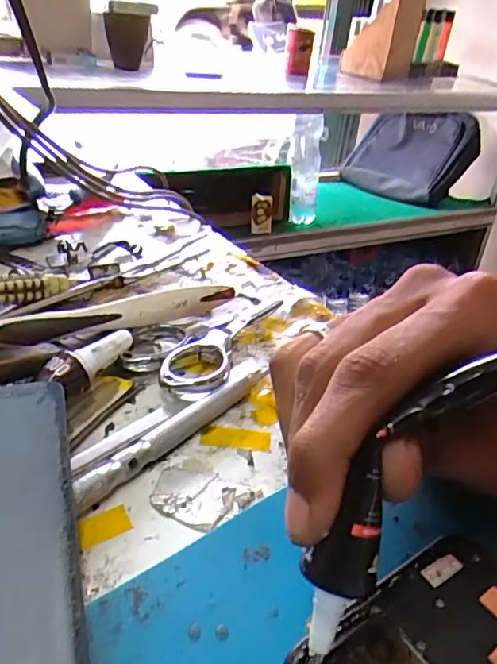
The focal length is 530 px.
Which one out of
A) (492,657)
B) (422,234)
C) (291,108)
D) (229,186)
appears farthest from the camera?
(422,234)

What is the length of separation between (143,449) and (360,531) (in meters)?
0.088

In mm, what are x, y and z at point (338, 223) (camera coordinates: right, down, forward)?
(236, -283, 1394)

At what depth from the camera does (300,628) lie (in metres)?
0.141

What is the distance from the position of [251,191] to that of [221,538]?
1.190m

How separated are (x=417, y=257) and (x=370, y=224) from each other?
444 millimetres

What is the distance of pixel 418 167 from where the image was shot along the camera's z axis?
5.373ft

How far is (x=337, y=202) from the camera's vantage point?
5.373 feet

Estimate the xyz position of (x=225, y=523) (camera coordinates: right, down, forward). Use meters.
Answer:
(-0.007, 0.060, 0.168)

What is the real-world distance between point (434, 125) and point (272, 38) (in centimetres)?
84.4

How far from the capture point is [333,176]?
1803 millimetres

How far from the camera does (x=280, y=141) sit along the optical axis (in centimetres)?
171.9

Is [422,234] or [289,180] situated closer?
[289,180]

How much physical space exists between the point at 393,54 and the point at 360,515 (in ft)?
4.579

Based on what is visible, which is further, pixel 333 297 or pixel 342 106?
pixel 333 297

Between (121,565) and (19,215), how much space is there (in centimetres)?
23.4

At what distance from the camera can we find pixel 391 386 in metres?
0.120

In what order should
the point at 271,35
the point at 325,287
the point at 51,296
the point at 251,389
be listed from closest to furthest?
the point at 251,389 → the point at 51,296 → the point at 325,287 → the point at 271,35

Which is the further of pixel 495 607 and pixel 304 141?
pixel 304 141

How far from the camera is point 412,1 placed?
124.8 centimetres

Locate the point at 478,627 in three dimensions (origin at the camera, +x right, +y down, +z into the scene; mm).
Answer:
(60, 77, 138)

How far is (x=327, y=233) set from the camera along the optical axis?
134.4 cm

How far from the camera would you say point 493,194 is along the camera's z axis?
1551 millimetres
